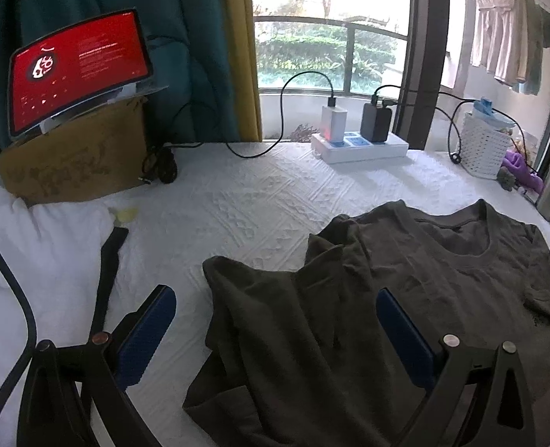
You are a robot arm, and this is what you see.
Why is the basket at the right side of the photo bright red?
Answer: The basket at the right side is white, not bright red.
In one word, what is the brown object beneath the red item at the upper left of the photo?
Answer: Box
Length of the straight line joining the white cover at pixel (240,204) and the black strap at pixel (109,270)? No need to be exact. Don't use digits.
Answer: Seventeen centimetres
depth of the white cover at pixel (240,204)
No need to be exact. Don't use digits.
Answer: Twenty-nine centimetres
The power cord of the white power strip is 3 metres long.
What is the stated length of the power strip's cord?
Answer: 3 metres
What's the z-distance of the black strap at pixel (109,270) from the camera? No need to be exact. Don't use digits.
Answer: Twenty centimetres
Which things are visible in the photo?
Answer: Dark garment, power strip, chargers, cables, cardboard box, red item, curtains, window, white basket, gripper
